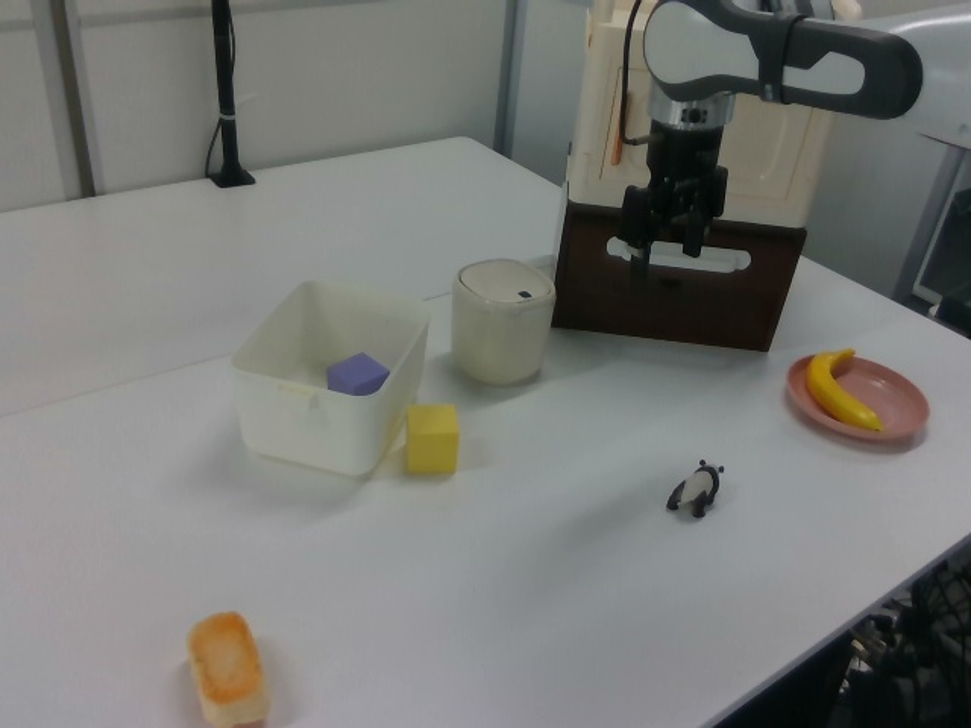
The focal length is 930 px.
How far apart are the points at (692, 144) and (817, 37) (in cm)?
25.3
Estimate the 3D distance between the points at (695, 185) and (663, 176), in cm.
5.5
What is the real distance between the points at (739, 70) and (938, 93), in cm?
15.3
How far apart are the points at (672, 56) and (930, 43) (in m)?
0.206
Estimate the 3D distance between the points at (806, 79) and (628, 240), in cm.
30.5
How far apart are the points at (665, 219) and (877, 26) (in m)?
0.340
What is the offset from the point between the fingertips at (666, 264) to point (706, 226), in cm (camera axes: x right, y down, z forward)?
4.6, -4.4, 0.6
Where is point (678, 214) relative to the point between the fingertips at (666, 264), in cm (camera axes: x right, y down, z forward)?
0.4, -4.9, -4.4
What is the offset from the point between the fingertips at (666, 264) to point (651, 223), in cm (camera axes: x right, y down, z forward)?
-2.8, -3.7, -5.9
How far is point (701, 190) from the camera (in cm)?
99.5
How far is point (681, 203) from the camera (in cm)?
98.3
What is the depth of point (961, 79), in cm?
63.7
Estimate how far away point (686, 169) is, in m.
0.949
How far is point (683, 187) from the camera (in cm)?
98.6
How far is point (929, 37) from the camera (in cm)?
64.3
